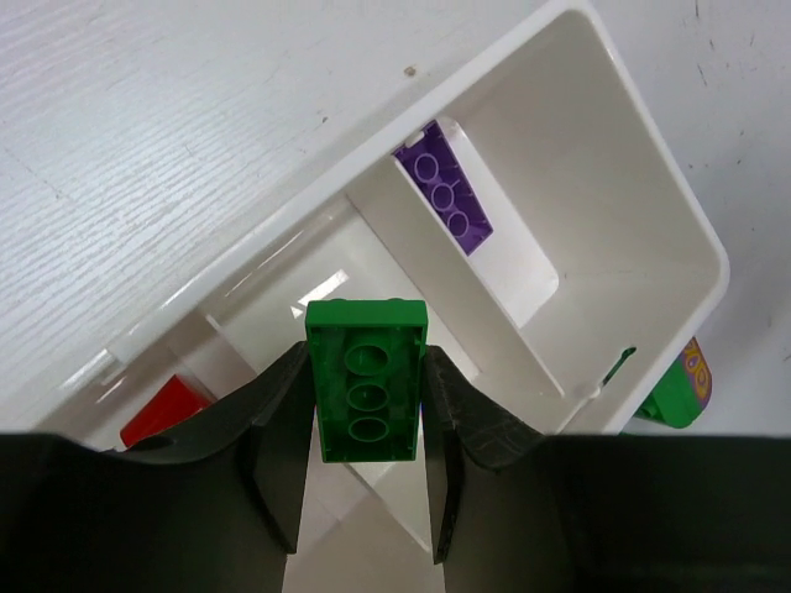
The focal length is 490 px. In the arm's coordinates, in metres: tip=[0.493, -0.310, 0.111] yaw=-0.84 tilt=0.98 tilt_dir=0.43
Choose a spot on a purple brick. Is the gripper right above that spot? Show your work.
Purple brick: at (429, 161)
Going straight down, the gripper lands at: (368, 355)
Error right in the image ≈ 0.052 m
Error up in the image ≈ 0.084 m
Image right, in the arm's axes = (cos(yaw), sin(yaw)) = (cos(-0.84), sin(-0.84)) = (0.667, -0.745)
Image up, in the arm's axes = (-sin(yaw), cos(yaw)) = (0.745, 0.667)
Move = error right * image right + error up * image up = 0.052 * (0.667, -0.745) + 0.084 * (0.745, 0.667) = (0.097, 0.017) m
Goal = tip + move = (0.493, -0.310) + (0.097, 0.017) = (0.590, -0.293) m
Length of the move = sqrt(0.097^2 + 0.017^2) = 0.098 m
Lined up (within 0.02 m)? 0.098 >= 0.02, so no
